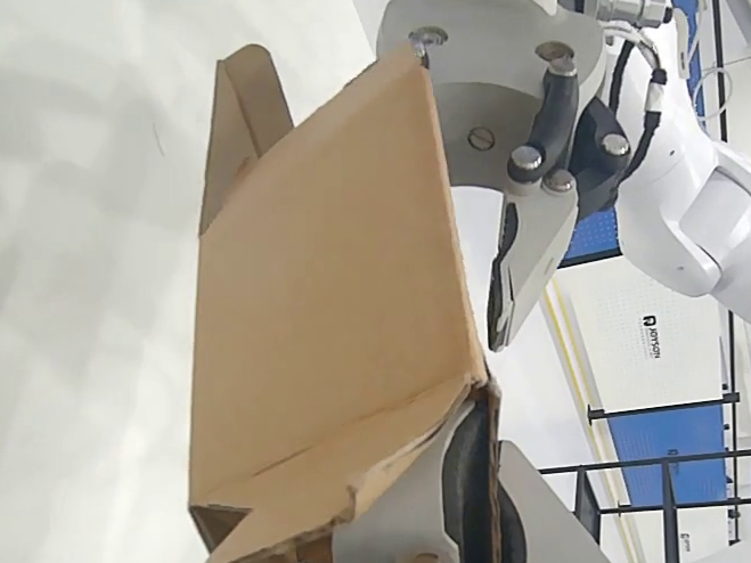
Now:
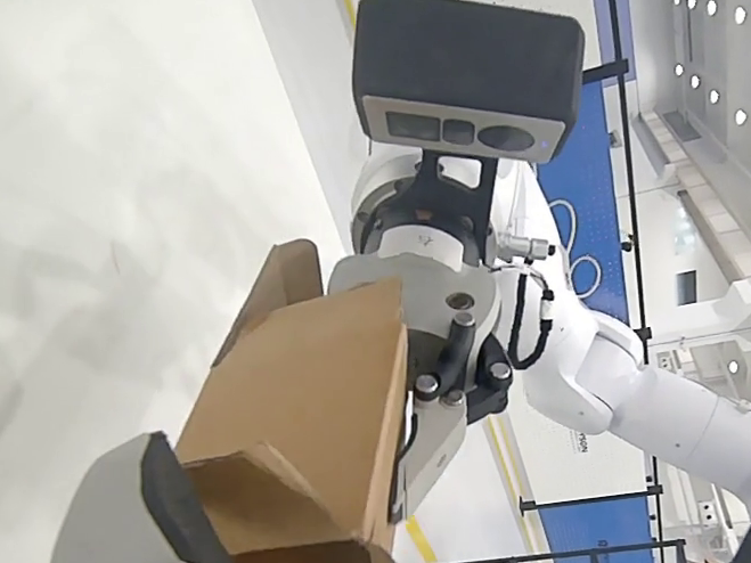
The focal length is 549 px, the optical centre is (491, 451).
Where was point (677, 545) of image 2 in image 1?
out of view
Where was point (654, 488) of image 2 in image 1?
[730, 396]
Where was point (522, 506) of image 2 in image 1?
[590, 414]
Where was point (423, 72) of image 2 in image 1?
out of view
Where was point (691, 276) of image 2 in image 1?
out of view
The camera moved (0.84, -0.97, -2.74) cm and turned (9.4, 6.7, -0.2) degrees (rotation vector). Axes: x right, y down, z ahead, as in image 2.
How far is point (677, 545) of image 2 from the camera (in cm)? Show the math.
Same point in image 1: out of view, so can't triangulate
Estimated depth ≈ 215.1 cm
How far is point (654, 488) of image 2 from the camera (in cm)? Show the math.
Same point in image 1: (730, 396)
Lens distortion: small
Without the rotation = (730, 396) rotated by (-9.4, -6.7, 0.2) degrees = (656, 488)
Shift in x = 656 - 654 = 2 px, too small to triangulate
Estimated depth ≈ 393.9 cm
